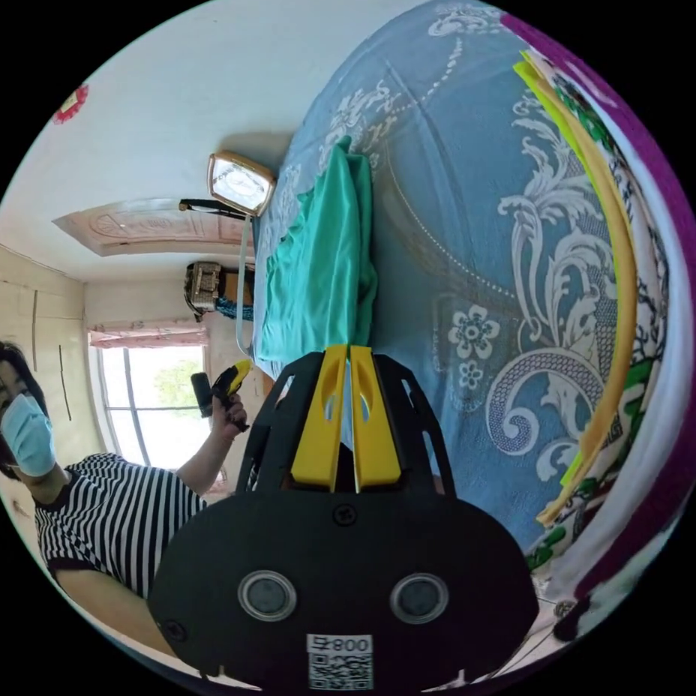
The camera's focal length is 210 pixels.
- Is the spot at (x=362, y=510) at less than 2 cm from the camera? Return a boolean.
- false
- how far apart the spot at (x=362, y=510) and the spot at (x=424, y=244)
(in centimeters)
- roughly 20.2 cm
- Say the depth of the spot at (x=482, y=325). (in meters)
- roughly 0.133 m
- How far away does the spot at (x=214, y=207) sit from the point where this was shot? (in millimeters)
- roughly 1054 mm
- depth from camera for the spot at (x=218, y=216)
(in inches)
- roughly 51.6 in
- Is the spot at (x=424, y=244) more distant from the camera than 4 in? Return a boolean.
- true
